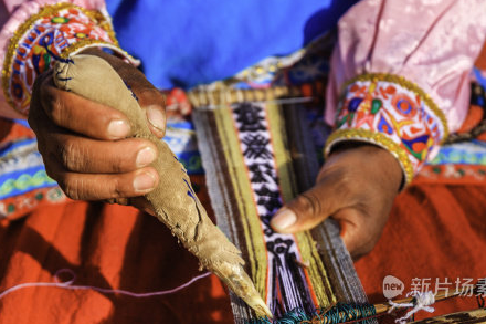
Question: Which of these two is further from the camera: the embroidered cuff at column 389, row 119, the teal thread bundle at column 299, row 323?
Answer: the embroidered cuff

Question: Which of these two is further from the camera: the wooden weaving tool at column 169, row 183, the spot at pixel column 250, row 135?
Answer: the spot at pixel column 250, row 135

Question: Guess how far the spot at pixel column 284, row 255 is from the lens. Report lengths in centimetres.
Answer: approximately 57.5 centimetres

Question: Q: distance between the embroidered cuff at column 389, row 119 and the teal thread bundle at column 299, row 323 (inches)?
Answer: approximately 7.0 inches

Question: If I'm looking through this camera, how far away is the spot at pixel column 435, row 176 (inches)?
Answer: approximately 25.6 inches

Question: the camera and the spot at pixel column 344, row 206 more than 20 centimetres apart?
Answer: yes

